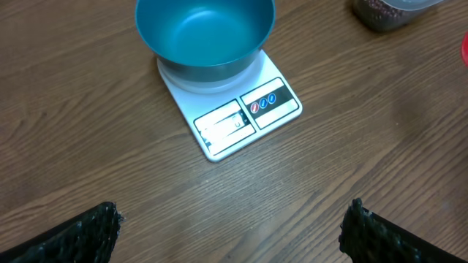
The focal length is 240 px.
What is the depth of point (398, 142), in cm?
33.5
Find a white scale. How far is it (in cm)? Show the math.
Position in the image: (235, 109)
Edge pixels: (183, 113), (273, 63)
Size in pixels = √((273 - 183)² + (113 - 63)²) = 103 px
True size ≈ 15.0 cm
Depth = focal length × true size / size in pixels = 240 × 15.0 / 103 = 35.0 cm
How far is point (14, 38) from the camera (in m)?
0.39
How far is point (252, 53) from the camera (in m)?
0.27
